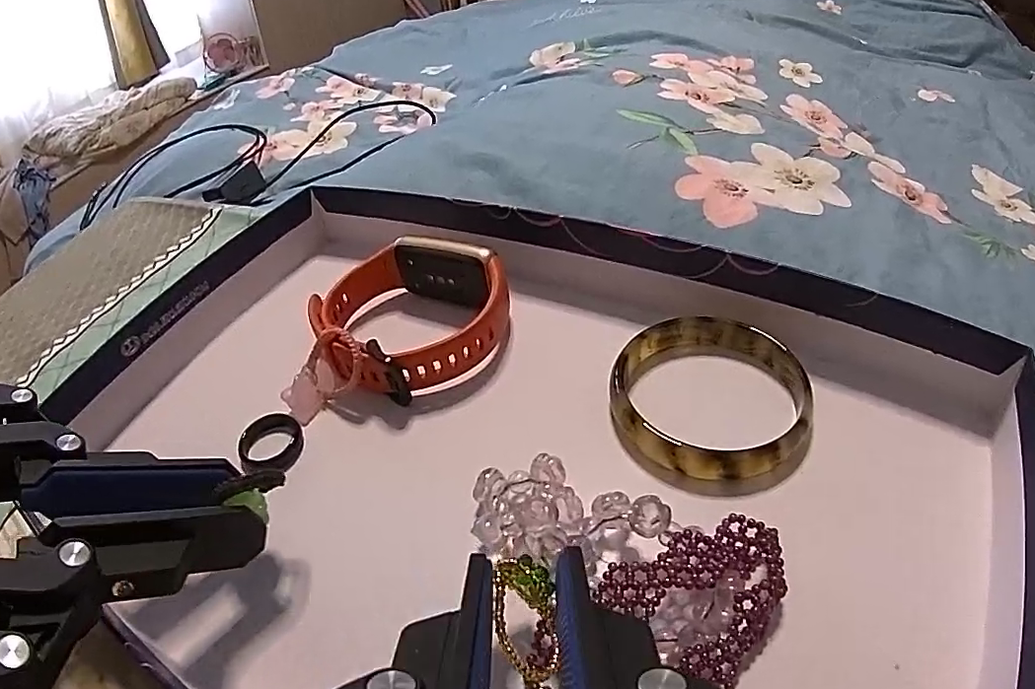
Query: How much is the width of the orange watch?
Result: 2.6 inches
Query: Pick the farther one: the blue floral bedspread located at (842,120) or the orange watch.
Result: the blue floral bedspread
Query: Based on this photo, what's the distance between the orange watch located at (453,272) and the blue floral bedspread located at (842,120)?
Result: 23.0 inches
